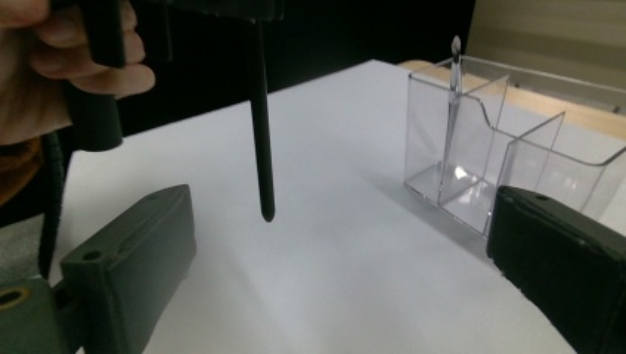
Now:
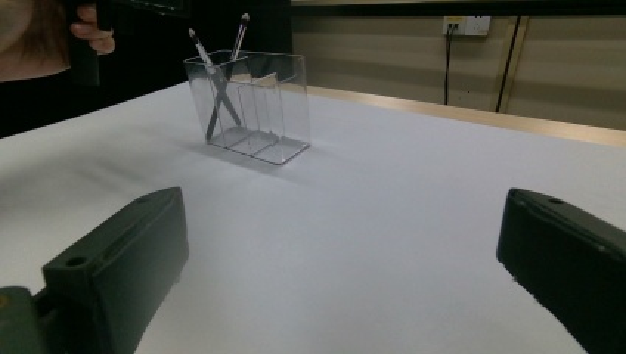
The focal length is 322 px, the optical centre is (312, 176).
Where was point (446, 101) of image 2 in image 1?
out of view
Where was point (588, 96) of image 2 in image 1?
out of view
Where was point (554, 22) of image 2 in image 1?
out of view
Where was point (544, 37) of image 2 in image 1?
out of view
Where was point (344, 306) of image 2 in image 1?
out of view
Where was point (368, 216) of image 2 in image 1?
out of view
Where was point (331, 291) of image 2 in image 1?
out of view
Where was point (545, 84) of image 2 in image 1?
out of view
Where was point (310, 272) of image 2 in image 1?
out of view
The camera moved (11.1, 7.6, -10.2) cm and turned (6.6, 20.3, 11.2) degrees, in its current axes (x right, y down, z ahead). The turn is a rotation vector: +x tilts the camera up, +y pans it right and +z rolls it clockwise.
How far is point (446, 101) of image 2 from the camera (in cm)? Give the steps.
Match in image 1: out of view, so can't triangulate
Estimated depth ≈ 143.8 cm
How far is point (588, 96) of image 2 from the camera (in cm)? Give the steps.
Match in image 1: out of view, so can't triangulate
Estimated depth ≈ 117.1 cm
